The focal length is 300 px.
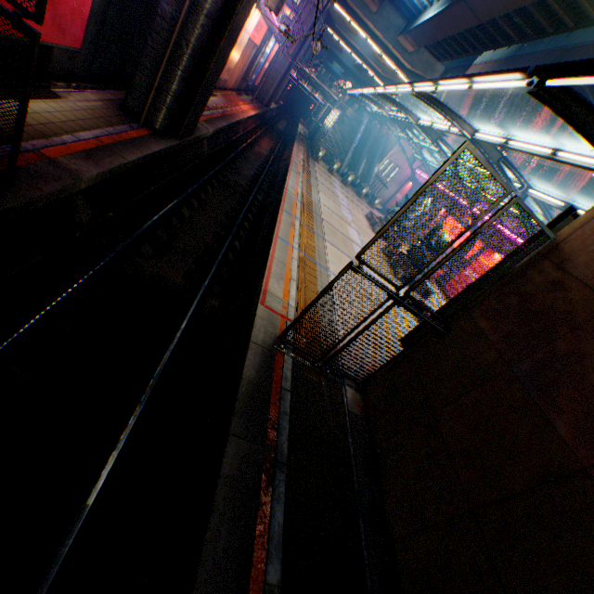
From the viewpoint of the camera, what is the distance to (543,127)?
80.4ft

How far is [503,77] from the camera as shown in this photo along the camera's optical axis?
591cm

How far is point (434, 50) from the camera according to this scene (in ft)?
106

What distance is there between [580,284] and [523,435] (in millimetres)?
2405

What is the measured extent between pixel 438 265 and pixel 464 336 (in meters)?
1.46

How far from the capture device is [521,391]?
435 centimetres

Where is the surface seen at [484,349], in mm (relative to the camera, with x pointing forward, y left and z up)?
(5168, -3254, -912)

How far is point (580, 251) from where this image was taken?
4.68 metres

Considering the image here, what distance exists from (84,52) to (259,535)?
12.3 m

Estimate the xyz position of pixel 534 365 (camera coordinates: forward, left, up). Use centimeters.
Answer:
(439, -350, -101)

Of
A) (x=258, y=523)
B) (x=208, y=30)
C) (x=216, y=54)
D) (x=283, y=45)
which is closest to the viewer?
(x=258, y=523)

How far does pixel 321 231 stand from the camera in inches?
576

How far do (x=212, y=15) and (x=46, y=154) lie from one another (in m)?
6.44

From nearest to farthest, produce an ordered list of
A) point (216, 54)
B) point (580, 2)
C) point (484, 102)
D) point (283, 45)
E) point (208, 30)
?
1. point (208, 30)
2. point (216, 54)
3. point (580, 2)
4. point (283, 45)
5. point (484, 102)

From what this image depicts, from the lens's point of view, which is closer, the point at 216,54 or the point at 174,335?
the point at 174,335

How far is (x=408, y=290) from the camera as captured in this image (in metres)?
5.71

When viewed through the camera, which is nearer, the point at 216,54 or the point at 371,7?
the point at 216,54

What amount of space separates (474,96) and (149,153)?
40.0 meters

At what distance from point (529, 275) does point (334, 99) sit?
43.0m

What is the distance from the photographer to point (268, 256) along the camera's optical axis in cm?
927

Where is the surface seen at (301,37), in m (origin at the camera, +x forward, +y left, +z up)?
(14.73, -0.21, 12.87)

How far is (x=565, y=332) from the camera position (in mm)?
4270
